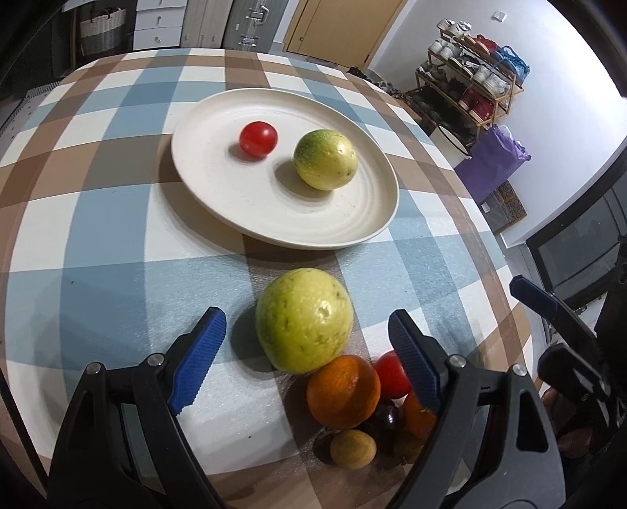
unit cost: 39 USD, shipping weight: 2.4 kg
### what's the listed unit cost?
39 USD

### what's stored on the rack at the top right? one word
Shoes

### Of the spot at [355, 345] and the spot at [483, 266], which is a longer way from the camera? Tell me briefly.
The spot at [483, 266], I'd say.

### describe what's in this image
A black gripper with blue pads is over a table with several fruits on it, along with a plate holding a small red fruit and a round green one, with a room in the background.

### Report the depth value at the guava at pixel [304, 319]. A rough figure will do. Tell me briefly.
About 120mm from the camera.

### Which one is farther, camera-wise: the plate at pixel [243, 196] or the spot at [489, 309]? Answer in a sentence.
The spot at [489, 309] sits farther back.

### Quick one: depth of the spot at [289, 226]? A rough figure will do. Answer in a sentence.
It's 204mm away.

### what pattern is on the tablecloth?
It has a checked pattern in blue, brown and white.

